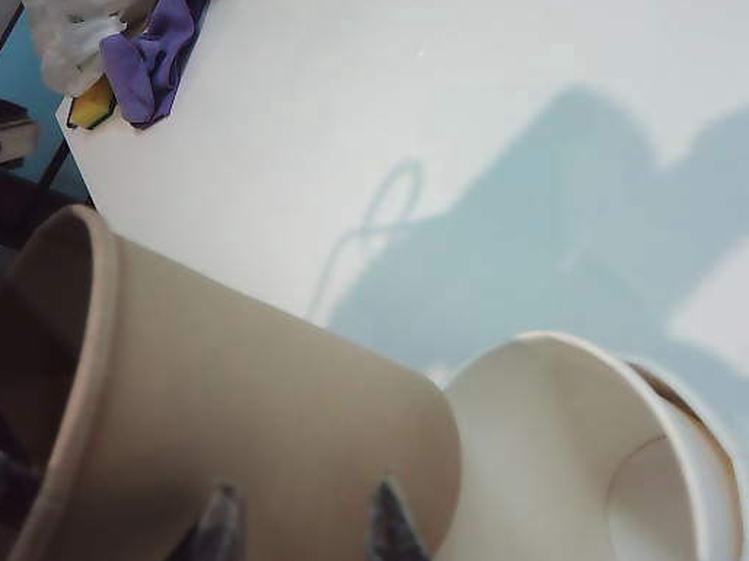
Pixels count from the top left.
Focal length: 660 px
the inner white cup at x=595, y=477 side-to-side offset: right 7.1 cm
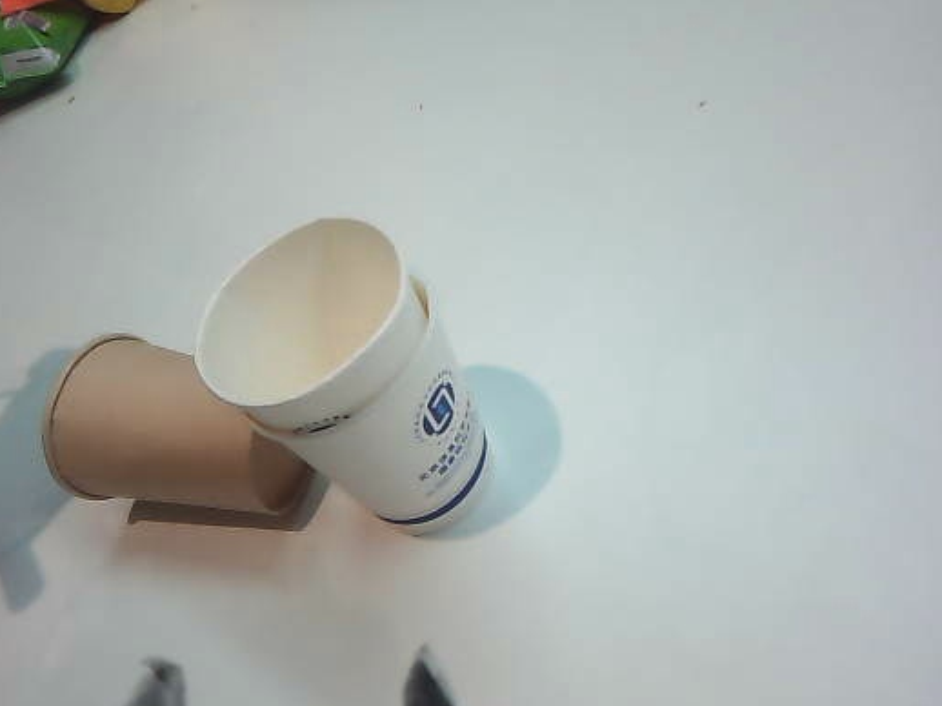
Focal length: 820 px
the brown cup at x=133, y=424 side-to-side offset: left 9.2 cm
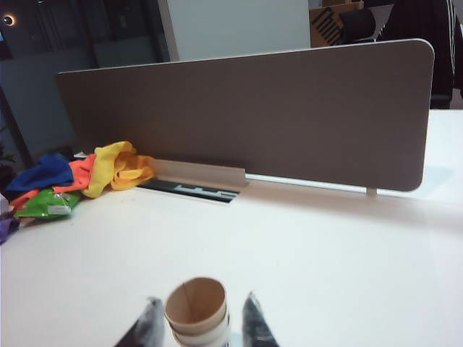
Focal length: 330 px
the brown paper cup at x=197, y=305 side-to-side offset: left 4.7 cm
